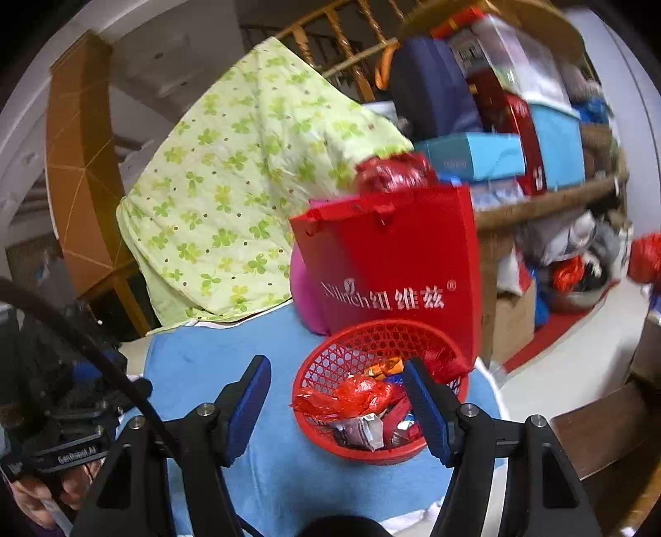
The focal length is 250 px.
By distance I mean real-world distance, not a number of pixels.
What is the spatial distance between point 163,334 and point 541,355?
1.593 meters

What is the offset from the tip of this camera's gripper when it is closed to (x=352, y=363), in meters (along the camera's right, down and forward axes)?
(0.031, 0.093, 0.308)

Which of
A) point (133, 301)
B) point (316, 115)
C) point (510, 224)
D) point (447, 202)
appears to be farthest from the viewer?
point (133, 301)

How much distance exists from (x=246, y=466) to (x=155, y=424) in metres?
0.405

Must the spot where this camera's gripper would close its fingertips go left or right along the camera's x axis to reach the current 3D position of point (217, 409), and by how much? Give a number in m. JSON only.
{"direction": "left", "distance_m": 0.047}

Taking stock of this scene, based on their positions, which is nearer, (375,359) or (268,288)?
(375,359)

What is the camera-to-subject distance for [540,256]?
83.6cm

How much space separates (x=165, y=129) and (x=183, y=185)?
130.09 inches

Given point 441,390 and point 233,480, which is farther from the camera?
point 233,480

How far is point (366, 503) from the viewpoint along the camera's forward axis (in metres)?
0.274

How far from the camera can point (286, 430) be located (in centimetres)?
42.2

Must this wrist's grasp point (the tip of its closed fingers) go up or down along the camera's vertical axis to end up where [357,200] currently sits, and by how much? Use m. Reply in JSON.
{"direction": "up", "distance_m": 0.222}

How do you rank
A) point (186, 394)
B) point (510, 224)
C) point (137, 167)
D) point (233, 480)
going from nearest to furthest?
point (233, 480) < point (510, 224) < point (186, 394) < point (137, 167)

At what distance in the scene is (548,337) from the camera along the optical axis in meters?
0.828

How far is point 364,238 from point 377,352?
201mm

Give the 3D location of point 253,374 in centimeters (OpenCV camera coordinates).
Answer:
(-3.8, 3.9, 11.1)

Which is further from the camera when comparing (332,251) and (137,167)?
(137,167)

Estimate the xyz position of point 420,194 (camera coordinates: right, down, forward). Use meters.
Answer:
(0.152, -0.170, 0.409)

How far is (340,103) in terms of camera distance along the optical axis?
0.760 metres

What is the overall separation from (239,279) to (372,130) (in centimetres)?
85.0

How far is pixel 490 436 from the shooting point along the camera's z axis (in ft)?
0.209

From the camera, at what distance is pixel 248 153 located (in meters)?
1.059

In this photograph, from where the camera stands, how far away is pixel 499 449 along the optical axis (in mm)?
66

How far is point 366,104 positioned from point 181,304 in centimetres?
148.6

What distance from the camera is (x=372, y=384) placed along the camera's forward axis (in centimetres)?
31.6

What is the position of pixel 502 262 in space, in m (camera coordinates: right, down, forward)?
(0.523, -0.089, 0.659)

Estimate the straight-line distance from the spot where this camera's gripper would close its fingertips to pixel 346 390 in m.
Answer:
0.202
